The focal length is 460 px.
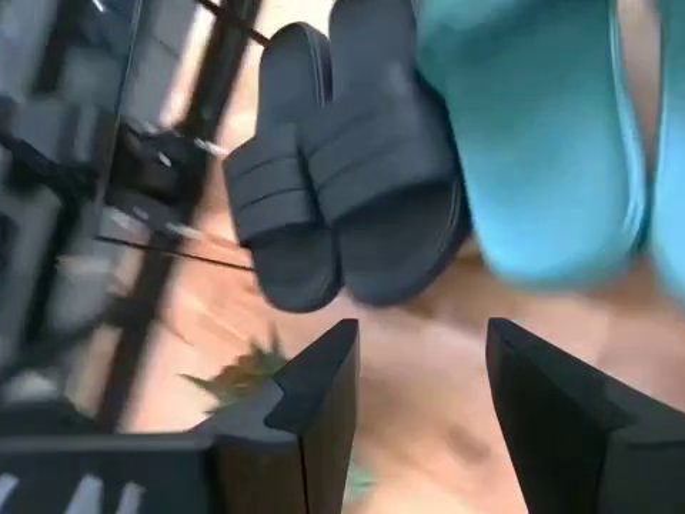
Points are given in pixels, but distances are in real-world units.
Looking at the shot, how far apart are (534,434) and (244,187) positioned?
0.289 m

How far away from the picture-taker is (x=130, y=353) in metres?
0.639

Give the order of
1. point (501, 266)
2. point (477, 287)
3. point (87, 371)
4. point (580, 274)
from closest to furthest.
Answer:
1. point (580, 274)
2. point (501, 266)
3. point (477, 287)
4. point (87, 371)

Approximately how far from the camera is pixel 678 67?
0.575 ft

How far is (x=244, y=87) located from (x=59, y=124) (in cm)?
20.9

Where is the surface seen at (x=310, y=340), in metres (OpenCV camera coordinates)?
(-0.027, 0.073, 0.412)

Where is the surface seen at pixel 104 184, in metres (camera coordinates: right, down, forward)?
(-0.257, -0.079, 0.529)

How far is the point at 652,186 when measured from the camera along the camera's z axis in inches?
7.08

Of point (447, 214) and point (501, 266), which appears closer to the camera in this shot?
point (501, 266)

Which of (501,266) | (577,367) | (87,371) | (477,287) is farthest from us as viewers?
(87,371)

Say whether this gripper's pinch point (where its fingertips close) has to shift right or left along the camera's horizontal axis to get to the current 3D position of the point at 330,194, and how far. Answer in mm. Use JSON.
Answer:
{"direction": "left", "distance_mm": 27}

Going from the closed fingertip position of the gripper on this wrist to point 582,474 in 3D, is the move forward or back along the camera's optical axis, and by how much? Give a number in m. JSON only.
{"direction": "back", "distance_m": 0.045}

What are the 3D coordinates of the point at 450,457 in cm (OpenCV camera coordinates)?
(7.0, 12.9, 29.3)

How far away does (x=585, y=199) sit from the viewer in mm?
193

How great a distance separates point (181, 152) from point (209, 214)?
87 millimetres

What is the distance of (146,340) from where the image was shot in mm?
629

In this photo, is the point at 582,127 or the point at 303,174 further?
the point at 303,174

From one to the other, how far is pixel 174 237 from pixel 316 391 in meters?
0.571

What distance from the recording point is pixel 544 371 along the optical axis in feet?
0.242

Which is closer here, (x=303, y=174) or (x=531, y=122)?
(x=531, y=122)

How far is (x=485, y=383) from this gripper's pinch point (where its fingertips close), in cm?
20.1

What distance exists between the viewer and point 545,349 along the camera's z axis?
3.29 inches

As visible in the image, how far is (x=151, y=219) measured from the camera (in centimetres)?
61.0

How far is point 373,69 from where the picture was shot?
0.873ft

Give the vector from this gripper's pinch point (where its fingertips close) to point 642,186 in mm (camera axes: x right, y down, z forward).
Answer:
(103, -48, 72)

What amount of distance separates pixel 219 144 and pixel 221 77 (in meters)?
0.091
